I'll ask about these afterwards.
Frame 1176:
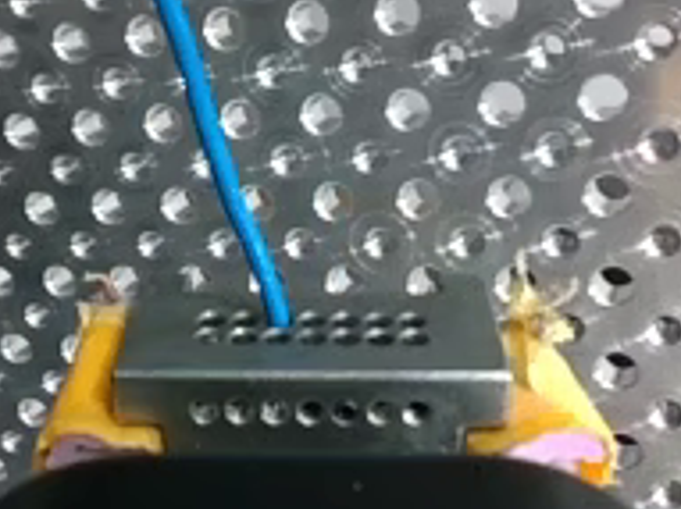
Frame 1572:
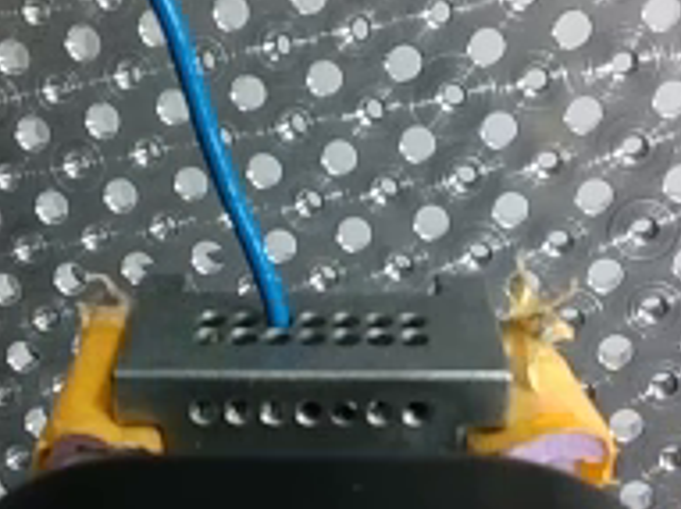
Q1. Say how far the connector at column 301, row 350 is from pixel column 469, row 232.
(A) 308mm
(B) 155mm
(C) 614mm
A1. B

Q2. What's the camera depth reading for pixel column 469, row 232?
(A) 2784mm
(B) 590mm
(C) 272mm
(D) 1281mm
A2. C

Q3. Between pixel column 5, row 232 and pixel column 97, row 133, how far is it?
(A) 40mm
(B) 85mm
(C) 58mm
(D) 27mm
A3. A

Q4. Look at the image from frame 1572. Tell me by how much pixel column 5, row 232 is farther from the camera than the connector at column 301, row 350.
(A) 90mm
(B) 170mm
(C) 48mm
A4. B

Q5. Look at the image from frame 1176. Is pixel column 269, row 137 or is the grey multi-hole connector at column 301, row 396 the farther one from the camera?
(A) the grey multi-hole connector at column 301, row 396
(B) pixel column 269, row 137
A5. B

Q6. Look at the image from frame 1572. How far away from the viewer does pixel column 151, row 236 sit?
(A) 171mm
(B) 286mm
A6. B

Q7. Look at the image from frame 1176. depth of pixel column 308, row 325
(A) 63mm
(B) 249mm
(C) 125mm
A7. C

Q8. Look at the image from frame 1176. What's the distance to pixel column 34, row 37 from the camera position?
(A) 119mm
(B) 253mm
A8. B

